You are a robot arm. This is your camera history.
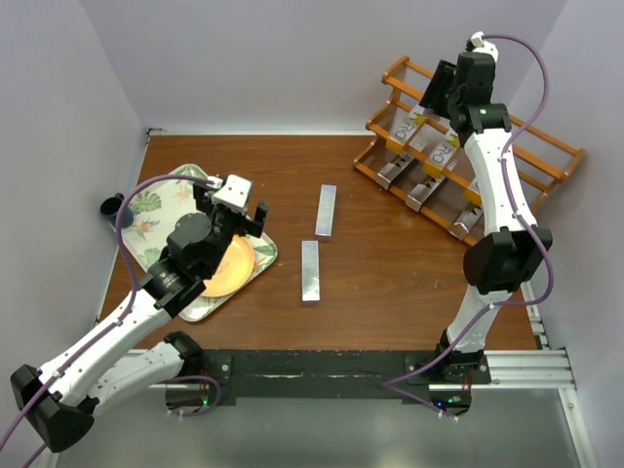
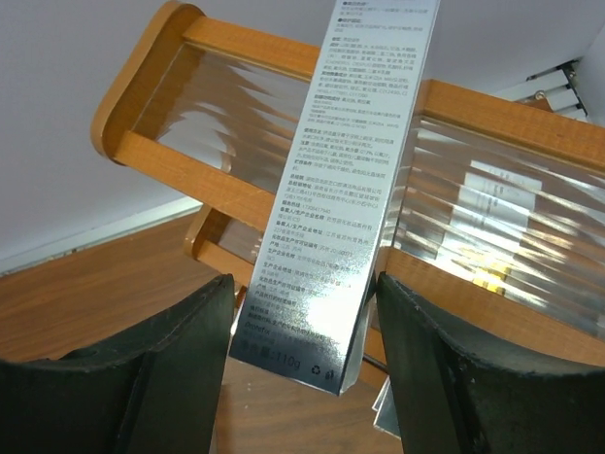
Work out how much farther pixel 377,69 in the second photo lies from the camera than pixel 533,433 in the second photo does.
10.4 cm.
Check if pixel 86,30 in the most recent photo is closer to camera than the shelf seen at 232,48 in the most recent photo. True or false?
False.
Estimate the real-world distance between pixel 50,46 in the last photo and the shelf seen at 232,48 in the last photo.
17.8 cm.
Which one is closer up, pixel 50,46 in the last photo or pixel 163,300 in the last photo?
Pixel 50,46 in the last photo.
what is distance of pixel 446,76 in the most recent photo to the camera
45.4 cm.
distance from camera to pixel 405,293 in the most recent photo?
11.7 cm.
